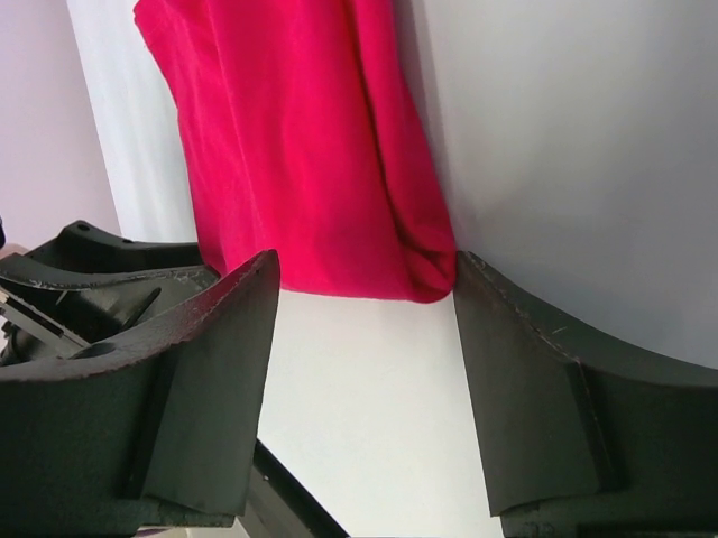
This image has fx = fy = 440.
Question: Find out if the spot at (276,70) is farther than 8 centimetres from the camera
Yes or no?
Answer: Yes.

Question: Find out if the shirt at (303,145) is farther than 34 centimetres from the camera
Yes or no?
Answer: No.

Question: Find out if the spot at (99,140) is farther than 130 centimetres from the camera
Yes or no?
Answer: No.

